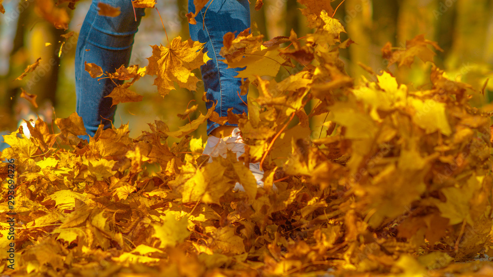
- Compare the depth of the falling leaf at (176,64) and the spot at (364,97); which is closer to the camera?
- the spot at (364,97)
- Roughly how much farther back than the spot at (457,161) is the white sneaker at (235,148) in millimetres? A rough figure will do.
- By about 322 mm.
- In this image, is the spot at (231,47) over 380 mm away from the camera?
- yes
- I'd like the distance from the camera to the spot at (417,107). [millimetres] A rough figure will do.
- About 681 mm from the camera.
